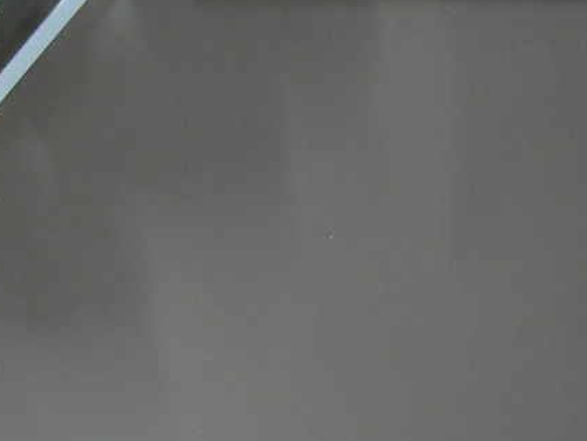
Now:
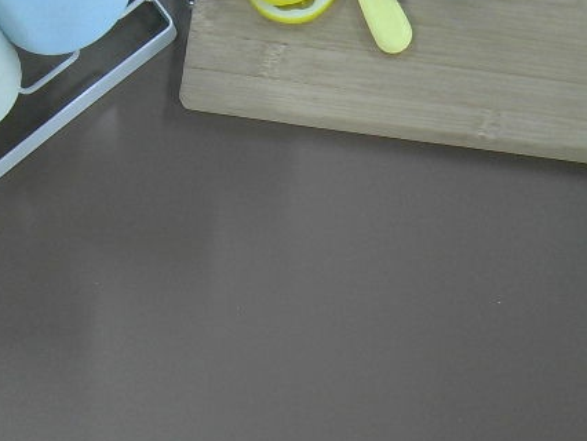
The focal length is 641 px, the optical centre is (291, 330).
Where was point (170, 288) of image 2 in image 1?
[240, 224]
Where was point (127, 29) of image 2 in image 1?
out of view
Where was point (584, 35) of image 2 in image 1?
out of view
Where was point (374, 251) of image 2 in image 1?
[498, 135]
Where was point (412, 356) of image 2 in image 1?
[563, 265]
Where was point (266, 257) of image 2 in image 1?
[359, 164]
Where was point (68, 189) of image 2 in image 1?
[85, 113]
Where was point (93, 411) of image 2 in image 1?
[170, 393]
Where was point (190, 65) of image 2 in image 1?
out of view
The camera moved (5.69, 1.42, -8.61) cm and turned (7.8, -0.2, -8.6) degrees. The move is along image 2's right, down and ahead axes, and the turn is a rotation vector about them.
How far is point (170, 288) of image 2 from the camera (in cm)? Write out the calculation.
Match in image 1: (240, 224)
Lens distortion: small
Corrected for the turn = (240, 224) rotated by (-7.8, 0.2, 8.6) degrees = (253, 306)
Disparity in x = 253 - 170 = 83 px
Pixels from centre = 253 - 291 = -38 px
Depth = (focal length × move right - pixels from centre × move ahead) / disparity = (641 × 5.69 - (-38) × (-8.61)) / 83 = (3647.29 - 327.18) / 83 = 3320.11 / 83 = 40.0 cm
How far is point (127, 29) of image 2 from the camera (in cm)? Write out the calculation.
Match in image 1: out of view, so can't triangulate
Depth by eye ≈ 40.1 cm
